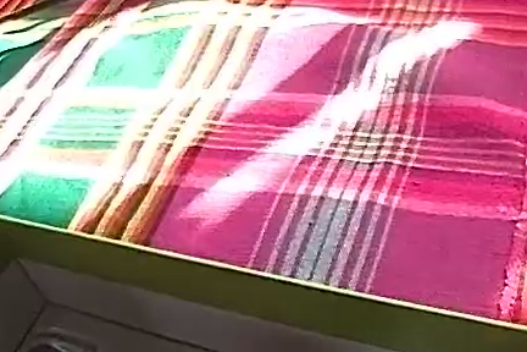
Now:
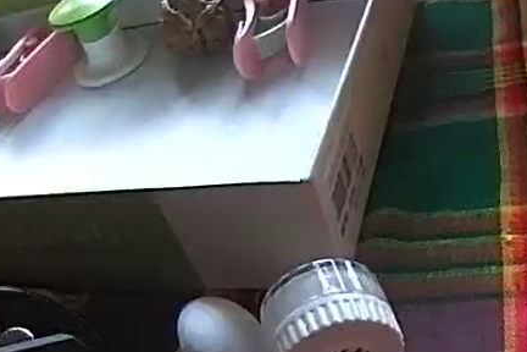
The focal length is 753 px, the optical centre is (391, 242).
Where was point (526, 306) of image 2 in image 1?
out of view
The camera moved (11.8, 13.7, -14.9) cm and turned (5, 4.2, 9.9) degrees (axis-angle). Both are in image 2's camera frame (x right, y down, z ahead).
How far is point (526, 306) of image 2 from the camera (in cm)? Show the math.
Same point in image 1: out of view, so can't triangulate
Depth by eye ≈ 16.7 cm
